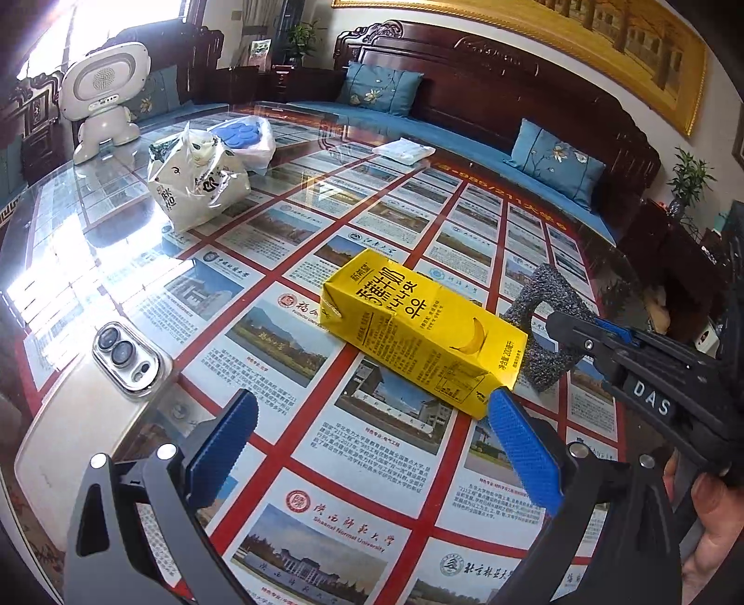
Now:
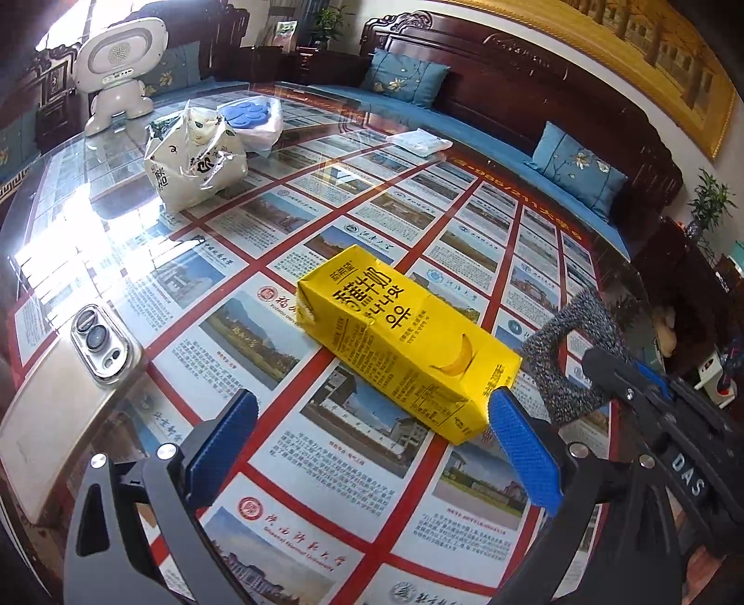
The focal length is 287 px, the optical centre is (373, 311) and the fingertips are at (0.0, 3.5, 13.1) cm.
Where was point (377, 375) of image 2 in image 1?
[402, 363]
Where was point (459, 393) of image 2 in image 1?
[479, 367]
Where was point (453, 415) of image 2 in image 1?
[474, 390]
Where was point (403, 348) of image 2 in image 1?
[425, 333]
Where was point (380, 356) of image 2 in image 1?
[403, 344]
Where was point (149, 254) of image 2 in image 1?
[162, 272]
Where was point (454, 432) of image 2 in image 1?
[476, 406]
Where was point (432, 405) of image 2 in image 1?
[454, 383]
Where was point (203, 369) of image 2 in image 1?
[235, 374]
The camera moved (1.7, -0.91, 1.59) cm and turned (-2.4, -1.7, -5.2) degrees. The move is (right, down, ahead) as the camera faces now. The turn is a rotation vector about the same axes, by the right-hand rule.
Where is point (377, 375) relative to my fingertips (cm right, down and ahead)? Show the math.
Same point in image 1: (402, 363)
Lens distortion: small
Without the rotation = (402, 363) rotated by (2.4, 1.7, 5.2) degrees = (406, 354)
Parallax in x = 406 - 377 = 29 px
Pixels from centre = 406 - 373 = 33 px
Depth = (focal length × move right - pixels from centre × move ahead) / parallax = (287 × 1.7 - 33 × 1.59) / 29 = (487.9 - 52.47) / 29 = 435.43 / 29 = 15.0 cm
Right of the camera = (x - centre x) × depth / focal length = (377 - 373) × 15.0 / 287 = 0.2 cm
Down from the camera = (y - centre y) × depth / focal length = (375 - 311) × 15.0 / 287 = 3.3 cm
From the fingertips = (right, down, depth) - fingertips = (0.2, 3.3, 15.0) - (0.0, 3.5, 13.1) = (0.2, -0.2, 1.9) cm
Between the fingers? no
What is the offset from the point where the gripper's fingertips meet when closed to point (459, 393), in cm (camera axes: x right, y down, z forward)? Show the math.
Same point in image 1: (479, 367)
Lens distortion: small
Without the rotation = (479, 367) rotated by (2.4, 1.7, 5.2) degrees = (483, 365)
Parallax in y = 365 - 393 = -28 px
Pixels from centre = 365 - 311 = 54 px
Depth = (focal length × move down - pixels from centre × move ahead) / parallax = (287 × (-0.91) - 54 × 1.59) / (-28) = (-261.17 - 85.86) / (-28) = -347.03 / (-28) = 12.4 cm
Right of the camera ≈ 4.0 cm
Down from the camera ≈ 3.8 cm
From the fingertips = (right, down, depth) - fingertips = (4.0, 3.8, 12.4) - (0.0, 3.5, 13.1) = (4.0, 0.3, -0.7) cm
Between the fingers? maybe
